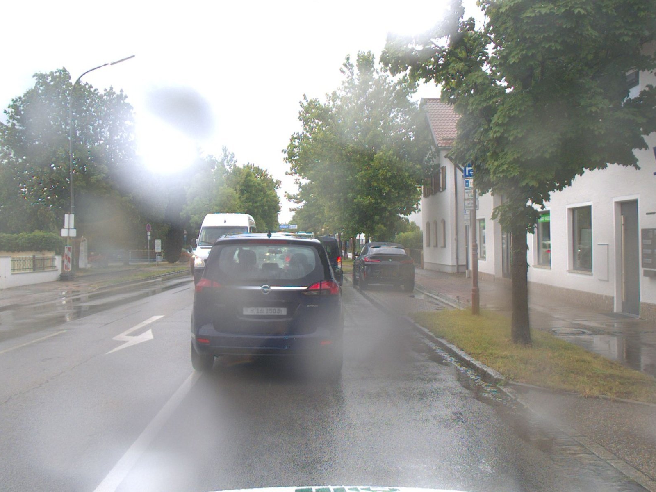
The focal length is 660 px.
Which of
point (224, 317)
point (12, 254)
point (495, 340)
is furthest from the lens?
point (12, 254)

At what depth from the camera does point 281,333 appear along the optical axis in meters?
7.15

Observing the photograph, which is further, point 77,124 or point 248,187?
point 248,187

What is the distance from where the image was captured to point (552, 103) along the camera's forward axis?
864cm

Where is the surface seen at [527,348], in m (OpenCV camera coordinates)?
(2.78, 1.37, 9.30)

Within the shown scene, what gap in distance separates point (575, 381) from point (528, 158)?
2.78 metres

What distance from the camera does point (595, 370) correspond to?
7.82 m

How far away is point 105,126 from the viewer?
40.6 m

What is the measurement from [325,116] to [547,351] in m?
28.0

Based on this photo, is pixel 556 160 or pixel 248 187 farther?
pixel 248 187

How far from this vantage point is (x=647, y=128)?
8779 millimetres

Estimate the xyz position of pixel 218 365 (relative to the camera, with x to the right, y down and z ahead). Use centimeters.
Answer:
(-118, 122, 712)

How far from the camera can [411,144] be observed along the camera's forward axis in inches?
1420

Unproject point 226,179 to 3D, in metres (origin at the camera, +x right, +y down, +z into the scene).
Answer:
(-9.26, -5.78, 60.11)

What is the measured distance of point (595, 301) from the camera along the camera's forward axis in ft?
52.8

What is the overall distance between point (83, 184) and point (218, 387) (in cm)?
3106

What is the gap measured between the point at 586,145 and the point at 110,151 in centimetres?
3264

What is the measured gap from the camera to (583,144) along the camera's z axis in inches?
360

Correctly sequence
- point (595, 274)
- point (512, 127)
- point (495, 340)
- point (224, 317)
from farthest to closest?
1. point (595, 274)
2. point (495, 340)
3. point (512, 127)
4. point (224, 317)

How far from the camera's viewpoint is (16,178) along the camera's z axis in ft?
119

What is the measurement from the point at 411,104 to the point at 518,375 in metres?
30.3

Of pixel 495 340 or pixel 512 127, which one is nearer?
pixel 512 127

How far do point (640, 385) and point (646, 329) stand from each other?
5.52 m
